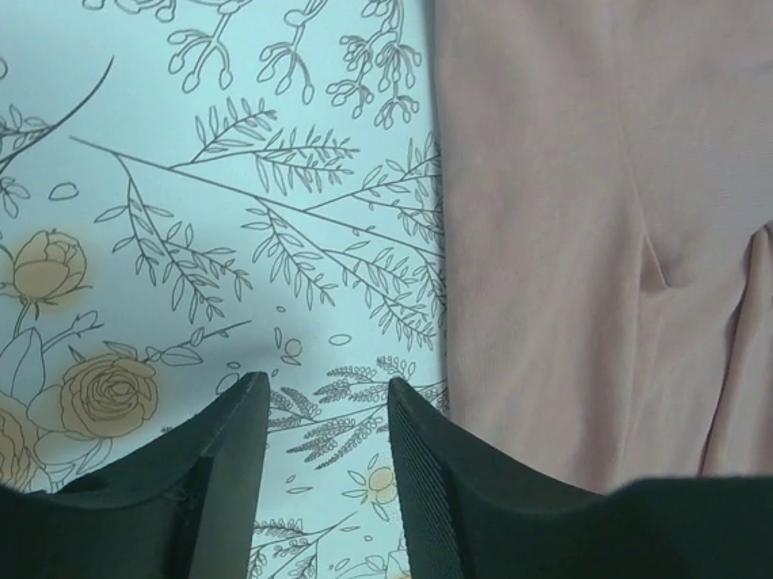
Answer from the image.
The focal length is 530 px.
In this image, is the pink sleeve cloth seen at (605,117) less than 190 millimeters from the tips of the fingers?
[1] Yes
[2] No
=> 1
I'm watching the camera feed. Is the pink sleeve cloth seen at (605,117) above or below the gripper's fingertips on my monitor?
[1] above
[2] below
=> 1
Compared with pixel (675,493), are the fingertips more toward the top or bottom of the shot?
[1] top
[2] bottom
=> 1
